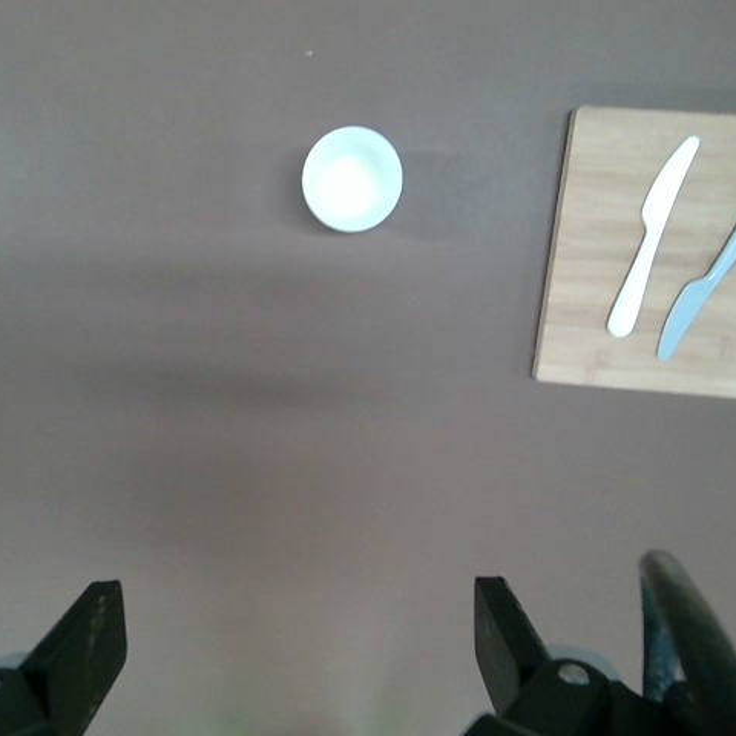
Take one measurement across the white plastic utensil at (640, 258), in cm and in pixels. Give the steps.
Physical size ≈ 16.8 cm
Endpoints: (614, 334), (682, 143)
Size in the image = √((682 − 614)² + (334 − 143)²) = 203 px
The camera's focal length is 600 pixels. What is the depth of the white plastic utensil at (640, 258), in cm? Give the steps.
Distance = focal length × physical size / size in the image = 600 × 16.8 / 203 = 49.7 cm
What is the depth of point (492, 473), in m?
0.587
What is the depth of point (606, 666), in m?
0.628
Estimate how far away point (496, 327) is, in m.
0.553
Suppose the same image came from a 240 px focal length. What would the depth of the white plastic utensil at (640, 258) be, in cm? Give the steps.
Distance = focal length × physical size / size in the image = 240 × 16.8 / 203 = 19.9 cm
